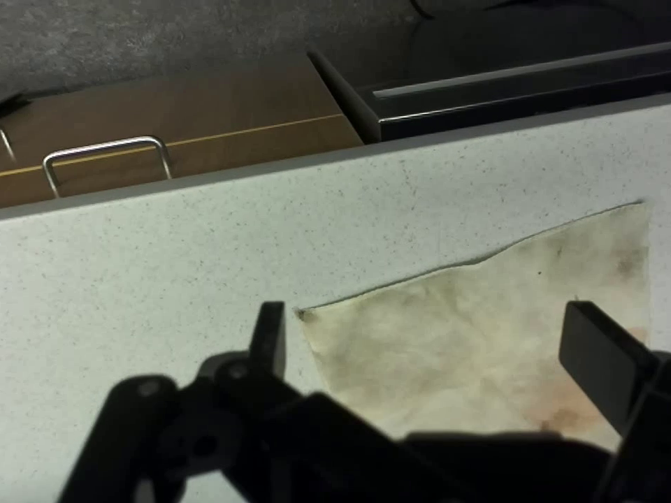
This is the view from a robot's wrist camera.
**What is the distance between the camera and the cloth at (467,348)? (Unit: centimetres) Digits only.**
45.2

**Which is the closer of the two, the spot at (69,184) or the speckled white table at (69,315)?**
speckled white table at (69,315)

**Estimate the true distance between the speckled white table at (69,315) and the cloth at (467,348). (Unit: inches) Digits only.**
12.9

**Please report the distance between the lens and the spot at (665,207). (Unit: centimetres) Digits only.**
41.5

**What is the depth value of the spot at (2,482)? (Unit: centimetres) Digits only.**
46.1

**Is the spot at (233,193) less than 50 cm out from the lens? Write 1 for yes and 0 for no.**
1

